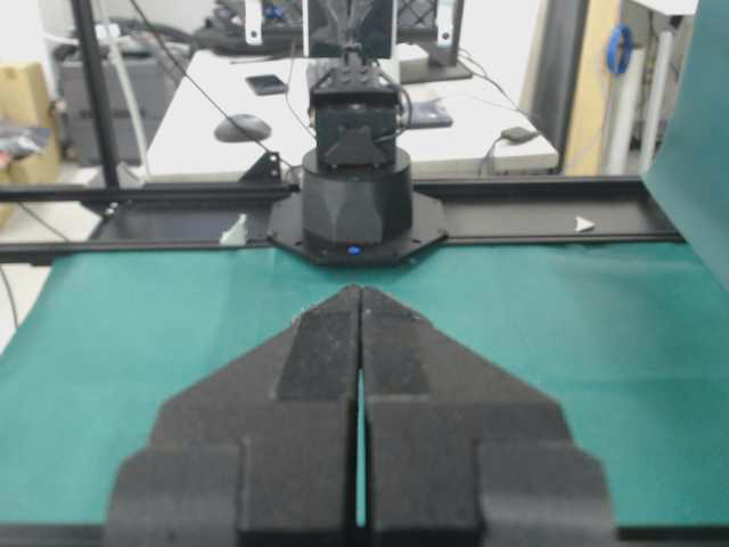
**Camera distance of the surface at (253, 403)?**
roughly 9.5 cm

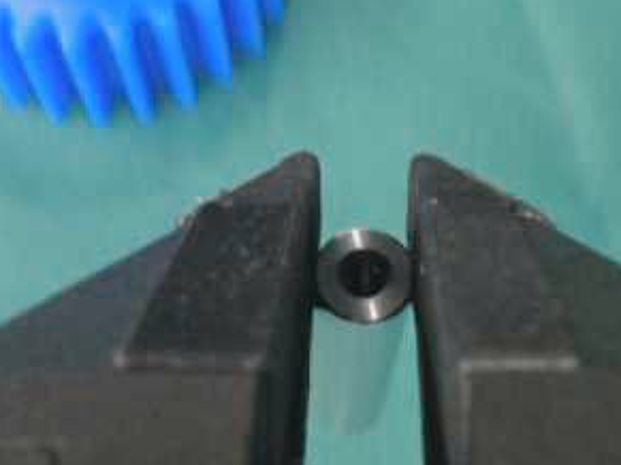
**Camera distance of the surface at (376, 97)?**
roughly 29.1 cm

